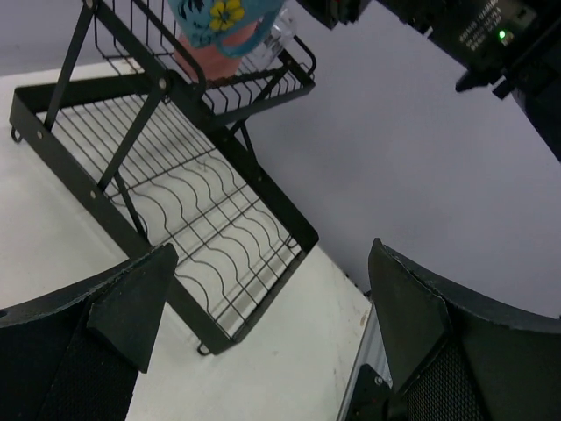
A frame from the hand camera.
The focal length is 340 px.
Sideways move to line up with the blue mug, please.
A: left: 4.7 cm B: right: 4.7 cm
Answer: A: left: 4.7 cm
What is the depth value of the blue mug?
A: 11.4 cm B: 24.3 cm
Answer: B: 24.3 cm
